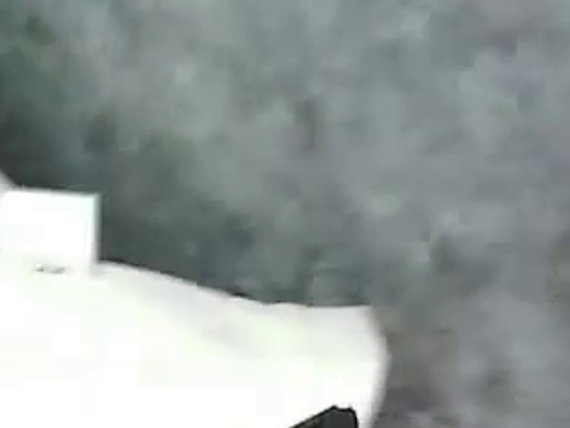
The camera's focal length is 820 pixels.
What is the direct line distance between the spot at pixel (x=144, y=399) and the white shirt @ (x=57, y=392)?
My estimate is 1.8 cm.
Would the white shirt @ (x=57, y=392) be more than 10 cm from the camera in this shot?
yes
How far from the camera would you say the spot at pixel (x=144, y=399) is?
Approximately 17.1 cm.
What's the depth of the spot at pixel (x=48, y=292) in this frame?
16.3 cm from the camera.
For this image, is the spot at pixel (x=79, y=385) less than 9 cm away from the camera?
no
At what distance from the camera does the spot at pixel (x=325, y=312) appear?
I'd say 16.2 cm.
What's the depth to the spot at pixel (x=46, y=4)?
15.1 cm.
